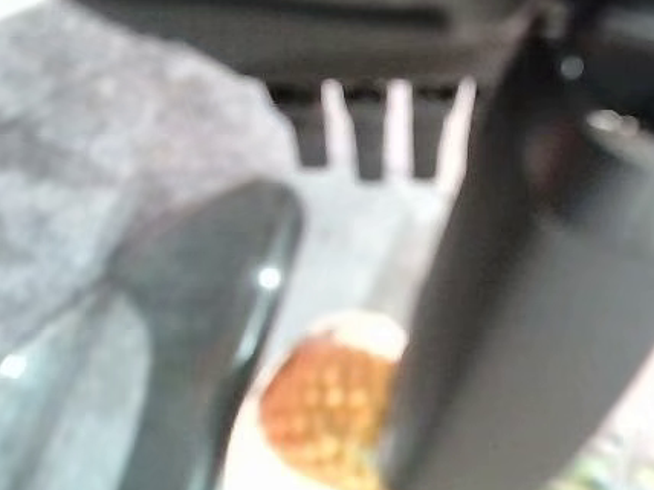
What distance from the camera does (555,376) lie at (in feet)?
0.230

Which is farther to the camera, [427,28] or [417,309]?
[417,309]

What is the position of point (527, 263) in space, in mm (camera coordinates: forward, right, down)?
(59, 27, 2)

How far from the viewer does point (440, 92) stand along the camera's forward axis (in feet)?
0.342

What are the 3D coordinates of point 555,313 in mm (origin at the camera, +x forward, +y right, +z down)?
(62, 32, 10)

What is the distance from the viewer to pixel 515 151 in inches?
2.23

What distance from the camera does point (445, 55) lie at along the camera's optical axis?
0.061 meters

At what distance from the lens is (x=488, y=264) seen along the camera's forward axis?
0.066 m

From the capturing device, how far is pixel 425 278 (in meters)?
0.087

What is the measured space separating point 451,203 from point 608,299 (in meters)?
0.030

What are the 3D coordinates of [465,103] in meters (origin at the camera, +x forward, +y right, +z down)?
(0.107, 0.034, -0.035)

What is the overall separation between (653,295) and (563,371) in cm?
2.0

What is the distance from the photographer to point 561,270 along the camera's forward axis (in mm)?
56

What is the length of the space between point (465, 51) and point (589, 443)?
0.247ft

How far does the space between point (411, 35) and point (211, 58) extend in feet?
0.090

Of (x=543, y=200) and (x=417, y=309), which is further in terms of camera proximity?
(x=417, y=309)

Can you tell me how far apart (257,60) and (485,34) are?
0.031m

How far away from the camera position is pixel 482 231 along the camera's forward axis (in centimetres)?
6.6

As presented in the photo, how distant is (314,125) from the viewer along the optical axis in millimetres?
130

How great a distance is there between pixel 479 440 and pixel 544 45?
73mm
